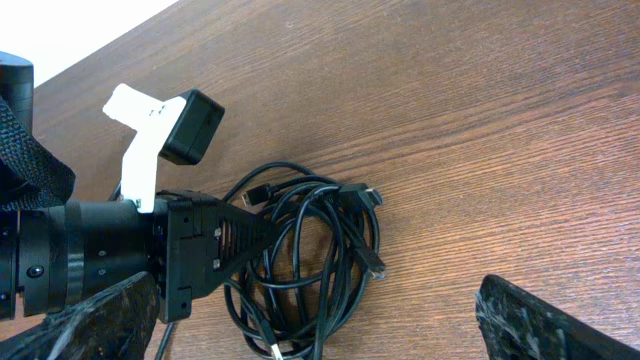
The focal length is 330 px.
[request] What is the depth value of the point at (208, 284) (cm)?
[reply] It's roughly 18.7 cm from the lens.
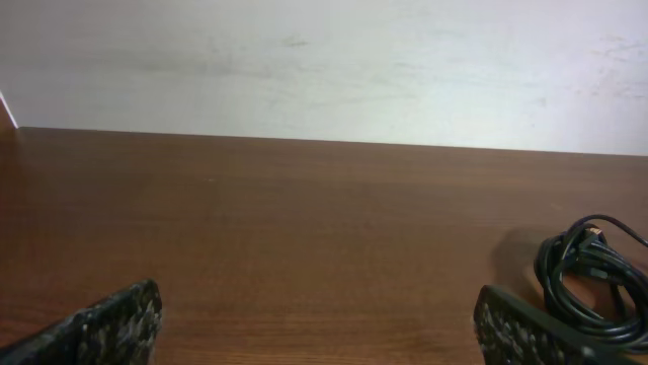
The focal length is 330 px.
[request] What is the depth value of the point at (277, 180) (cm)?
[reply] It's roughly 49.4 cm from the lens.
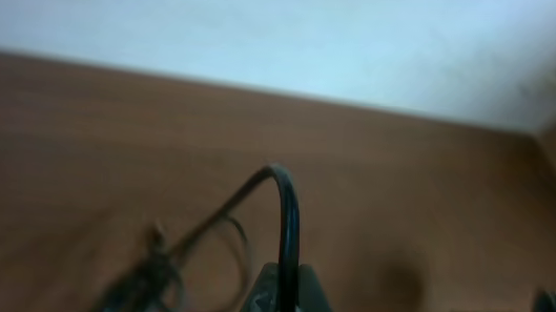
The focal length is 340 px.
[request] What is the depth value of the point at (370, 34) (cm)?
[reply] It's roughly 58.3 cm from the lens.
